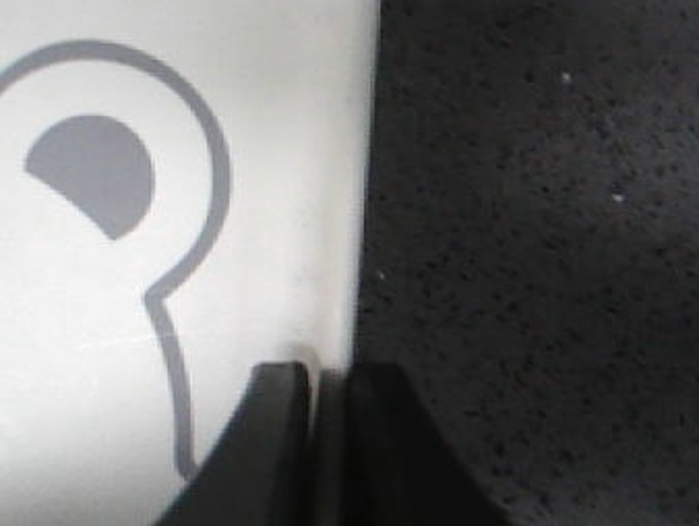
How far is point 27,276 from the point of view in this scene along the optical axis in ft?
0.45

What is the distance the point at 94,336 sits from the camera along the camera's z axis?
0.14m

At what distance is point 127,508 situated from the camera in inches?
5.45

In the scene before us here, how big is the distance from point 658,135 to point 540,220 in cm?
3.3

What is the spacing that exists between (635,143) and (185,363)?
0.14m

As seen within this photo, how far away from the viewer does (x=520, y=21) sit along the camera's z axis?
0.24 meters

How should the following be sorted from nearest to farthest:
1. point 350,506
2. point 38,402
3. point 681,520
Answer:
point 350,506
point 38,402
point 681,520

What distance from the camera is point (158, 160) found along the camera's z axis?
0.14 metres

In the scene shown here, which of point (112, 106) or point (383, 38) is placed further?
point (383, 38)

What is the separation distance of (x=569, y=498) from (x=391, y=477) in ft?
0.50

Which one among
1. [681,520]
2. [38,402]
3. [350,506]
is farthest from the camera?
[681,520]

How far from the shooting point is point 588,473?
234mm

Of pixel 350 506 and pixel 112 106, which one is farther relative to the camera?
pixel 112 106

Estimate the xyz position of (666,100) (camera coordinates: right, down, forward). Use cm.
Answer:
(7.3, -3.7, 23.6)

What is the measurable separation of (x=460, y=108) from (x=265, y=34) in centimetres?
10.3

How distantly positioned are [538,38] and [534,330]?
67 mm

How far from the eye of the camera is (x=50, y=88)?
0.14m

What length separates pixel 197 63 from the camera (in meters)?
0.14

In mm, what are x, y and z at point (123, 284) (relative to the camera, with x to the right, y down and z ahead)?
(-31, 3, 139)

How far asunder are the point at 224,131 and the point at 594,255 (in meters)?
0.12

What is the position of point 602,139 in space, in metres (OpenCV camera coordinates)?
(0.058, -0.028, 0.235)

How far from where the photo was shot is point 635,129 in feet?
0.77

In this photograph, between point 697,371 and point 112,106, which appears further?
point 697,371
